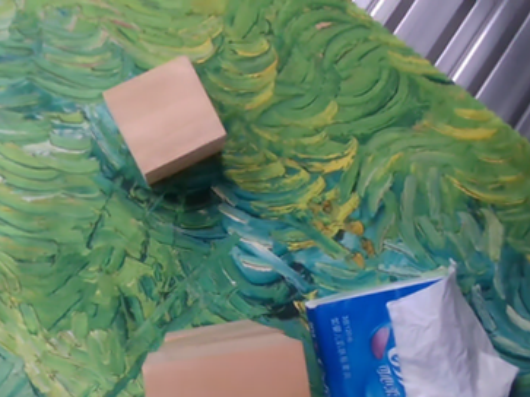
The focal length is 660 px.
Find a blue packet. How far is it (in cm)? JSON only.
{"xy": [348, 315], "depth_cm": 44.2}
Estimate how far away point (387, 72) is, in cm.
50.1
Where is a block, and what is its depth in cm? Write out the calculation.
Location: (159, 104)
Edges: (125, 139), (208, 98)
Span in the image = sqrt((208 - 125)^2 + (139 - 98)^2) = 93 px
True span ≈ 6.0 cm
Distance from the camera = focal length * true span / span in the image = 660 * 6.0 / 93 = 42.6 cm
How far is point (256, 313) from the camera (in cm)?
48.0
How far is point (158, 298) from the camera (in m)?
0.474
